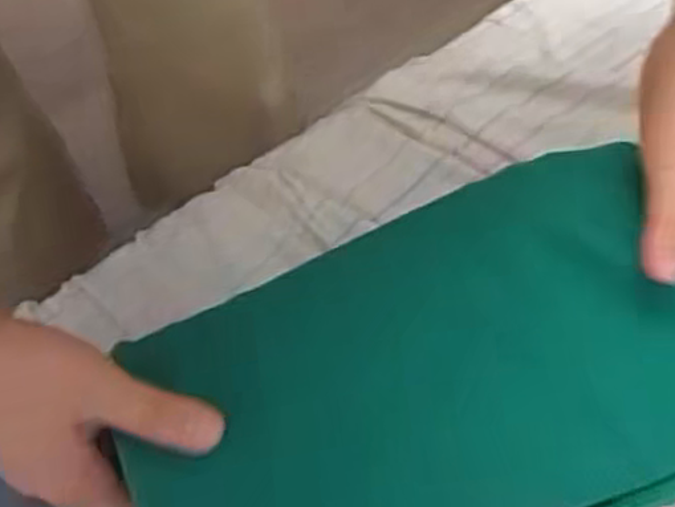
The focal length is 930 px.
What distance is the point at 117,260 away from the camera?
0.523m

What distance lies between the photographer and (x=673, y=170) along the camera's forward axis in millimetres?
372

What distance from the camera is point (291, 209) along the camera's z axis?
20.05 inches

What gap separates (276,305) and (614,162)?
0.173m

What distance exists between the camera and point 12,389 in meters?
0.361

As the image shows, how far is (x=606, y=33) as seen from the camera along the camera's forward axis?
1.823ft

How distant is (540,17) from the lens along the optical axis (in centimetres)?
57.1

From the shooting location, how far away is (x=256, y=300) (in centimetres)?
44.3

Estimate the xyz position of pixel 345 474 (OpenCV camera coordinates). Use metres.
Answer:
(0.004, 0.094, 0.396)

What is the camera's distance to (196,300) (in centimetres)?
49.6

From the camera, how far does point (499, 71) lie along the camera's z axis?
0.545 meters

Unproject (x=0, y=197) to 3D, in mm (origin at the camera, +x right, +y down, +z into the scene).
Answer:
(-245, -41, 715)

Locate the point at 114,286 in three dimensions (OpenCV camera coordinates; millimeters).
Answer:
(-116, 17, 508)
